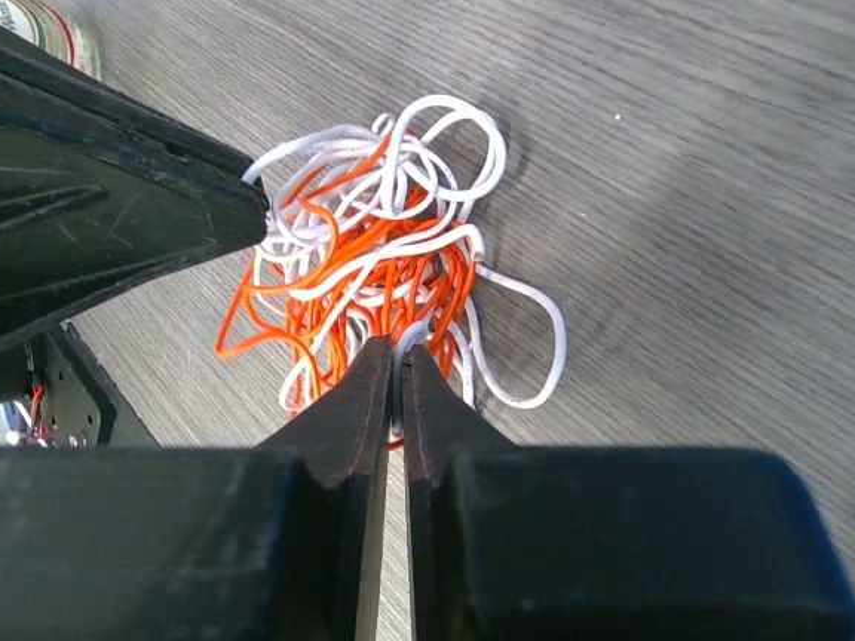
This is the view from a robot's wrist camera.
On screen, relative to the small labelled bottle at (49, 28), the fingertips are lower.
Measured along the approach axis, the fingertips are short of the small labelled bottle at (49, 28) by 18.1 cm.
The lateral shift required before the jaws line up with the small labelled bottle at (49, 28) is 16.4 cm to the left.
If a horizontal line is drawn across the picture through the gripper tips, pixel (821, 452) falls below it.
